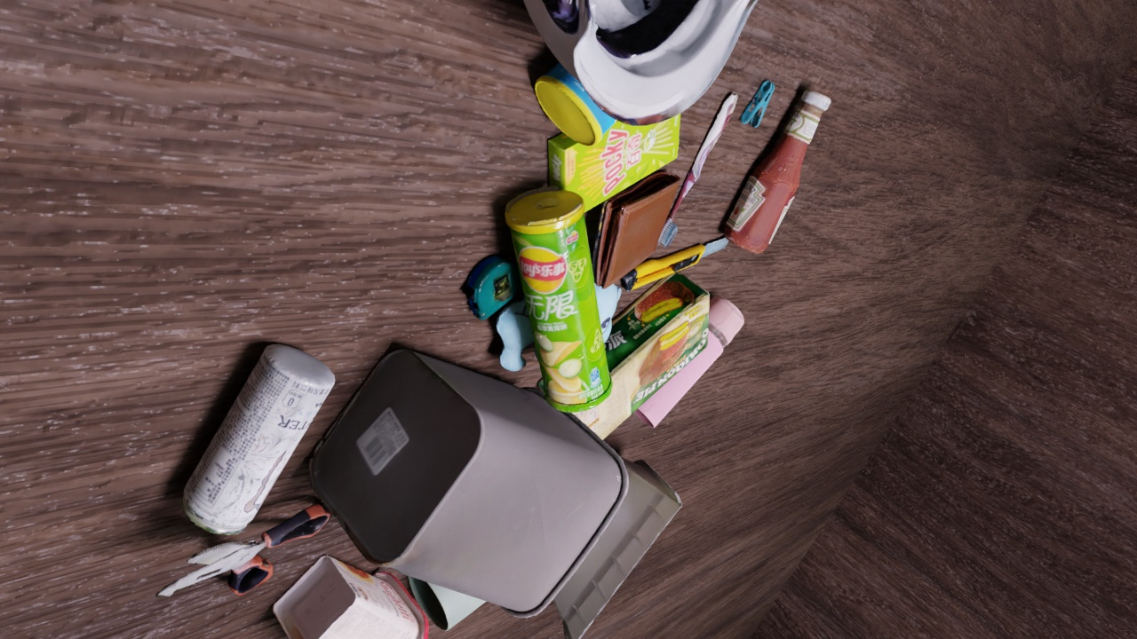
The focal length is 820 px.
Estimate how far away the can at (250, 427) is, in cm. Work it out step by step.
Opposite edges: (306, 354), (204, 530)
True size parallel to the image plane: about 15.9 cm
Size in the image = sqrt((306 - 204)^2 + (530 - 354)^2) = 203 px
Distance from the camera = focal length * true size / size in the image = 820 * 15.9 / 203 = 64.2 cm
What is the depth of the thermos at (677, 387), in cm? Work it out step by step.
Opposite edges: (733, 303), (651, 425)
True size parallel to the image plane: about 20.4 cm
Size in the image = sqrt((733 - 651)^2 + (425 - 303)^2) = 147 px
Distance from the camera = focal length * true size / size in the image = 820 * 20.4 / 147 = 113.8 cm
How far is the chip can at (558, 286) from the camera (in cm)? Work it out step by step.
Opposite edges: (540, 188), (586, 410)
True size parallel to the image plane: about 21.5 cm
Size in the image = sqrt((586 - 540)^2 + (410 - 188)^2) = 227 px
Distance from the camera = focal length * true size / size in the image = 820 * 21.5 / 227 = 77.7 cm
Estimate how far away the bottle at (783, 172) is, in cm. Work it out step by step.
Opposite edges: (818, 92), (740, 247)
True size parallel to the image plane: about 21.7 cm
Size in the image = sqrt((818 - 740)^2 + (247 - 92)^2) = 174 px
Distance from the camera = focal length * true size / size in the image = 820 * 21.7 / 174 = 102.3 cm
